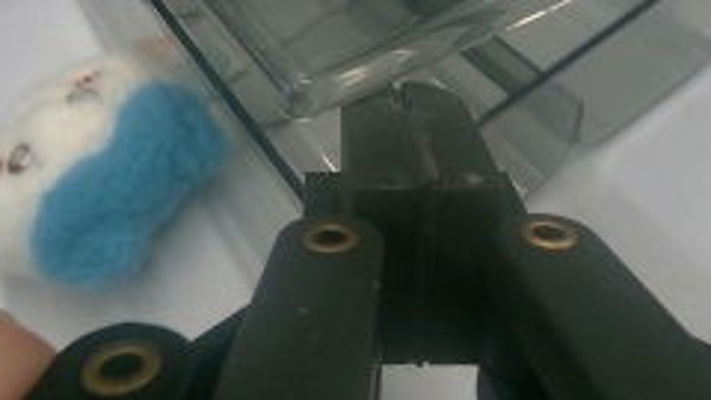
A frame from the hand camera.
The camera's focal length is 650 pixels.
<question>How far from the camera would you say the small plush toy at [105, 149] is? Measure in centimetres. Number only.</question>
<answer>14.7</answer>
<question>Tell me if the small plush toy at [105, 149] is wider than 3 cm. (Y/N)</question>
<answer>Y</answer>
